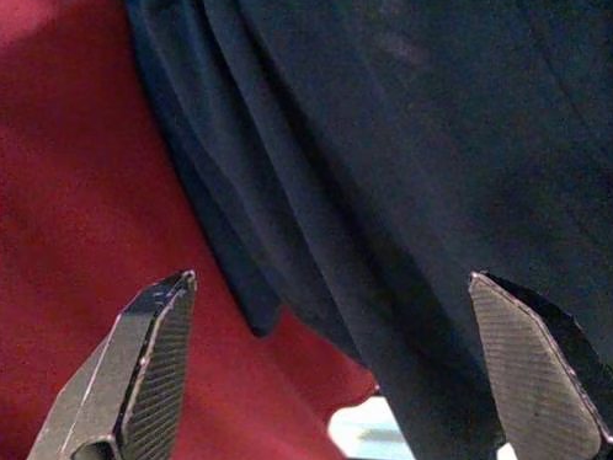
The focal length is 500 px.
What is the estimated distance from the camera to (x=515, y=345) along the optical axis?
9.4cm

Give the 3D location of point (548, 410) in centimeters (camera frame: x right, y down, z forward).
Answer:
(3.9, 2.9, 8.2)

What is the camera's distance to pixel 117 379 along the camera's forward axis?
7.5cm

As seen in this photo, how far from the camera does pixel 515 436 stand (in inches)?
3.71

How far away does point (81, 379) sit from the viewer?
0.077 m

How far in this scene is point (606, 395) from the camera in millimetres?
73

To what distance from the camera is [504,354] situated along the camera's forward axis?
9.9 cm

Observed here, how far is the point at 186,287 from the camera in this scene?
100 mm

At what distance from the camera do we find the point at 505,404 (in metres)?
0.098

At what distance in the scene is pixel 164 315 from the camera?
0.288 feet
